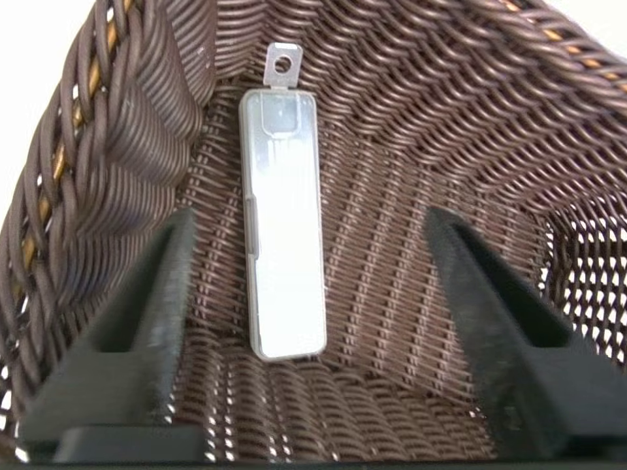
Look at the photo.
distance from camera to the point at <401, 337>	24.8 centimeters
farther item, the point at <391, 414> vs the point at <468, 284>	the point at <391, 414>
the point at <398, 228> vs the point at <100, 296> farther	the point at <398, 228>
